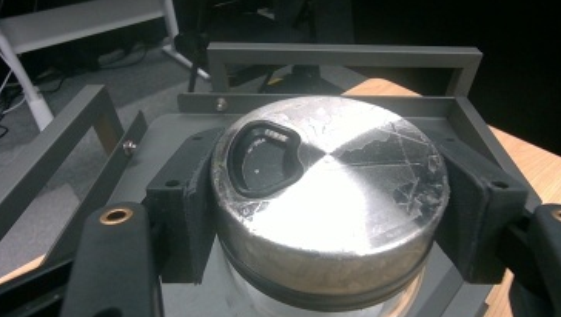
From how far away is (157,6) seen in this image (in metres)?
1.874

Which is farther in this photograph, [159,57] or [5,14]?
[159,57]

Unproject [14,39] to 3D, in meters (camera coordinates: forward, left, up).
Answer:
(1.557, 1.222, 0.550)

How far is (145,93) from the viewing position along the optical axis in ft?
5.790

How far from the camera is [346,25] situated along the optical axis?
1.188m

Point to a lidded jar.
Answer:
(327, 197)

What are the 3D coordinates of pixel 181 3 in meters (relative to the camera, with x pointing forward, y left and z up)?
(1.948, 0.580, 0.906)

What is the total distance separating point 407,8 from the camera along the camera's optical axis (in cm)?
93.1

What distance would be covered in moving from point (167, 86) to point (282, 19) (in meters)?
0.906

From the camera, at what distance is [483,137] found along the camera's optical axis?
19.9 centimetres

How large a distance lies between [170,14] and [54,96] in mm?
757

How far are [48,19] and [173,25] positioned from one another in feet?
2.020

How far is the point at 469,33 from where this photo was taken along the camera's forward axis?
0.829 meters

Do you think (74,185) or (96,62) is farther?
(96,62)

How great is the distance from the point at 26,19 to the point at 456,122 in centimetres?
195.3

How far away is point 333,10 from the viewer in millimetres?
1125

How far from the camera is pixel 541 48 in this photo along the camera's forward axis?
2.359ft

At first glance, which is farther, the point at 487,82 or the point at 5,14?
the point at 5,14
